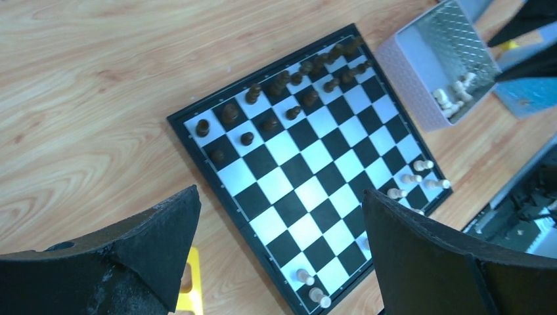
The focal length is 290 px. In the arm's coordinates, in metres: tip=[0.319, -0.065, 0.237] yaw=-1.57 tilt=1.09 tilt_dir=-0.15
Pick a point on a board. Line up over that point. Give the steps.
Board: at (289, 180)
Where the gripper would land: (233, 202)
Offset right in the picture ≈ 0.071 m
Offset up in the picture ≈ 0.029 m
Picture right, in the arm's axes = (cos(yaw), sin(yaw)) = (cos(-1.57), sin(-1.57)) = (0.001, -1.000)
Picture up, in the arm's axes = (-sin(yaw), cos(yaw)) = (1.000, 0.001)
Move = offset right × picture right + offset up × picture up = 0.071 × (0.001, -1.000) + 0.029 × (1.000, 0.001) = (0.029, -0.071) m
Target = tip + move = (0.319, -0.065) + (0.029, -0.071) = (0.348, -0.136) m
Length of the move = √(0.029² + (-0.071)²) = 0.077 m
Lined up to begin with (within 0.02 m)? 0.077 ≥ 0.02, so no
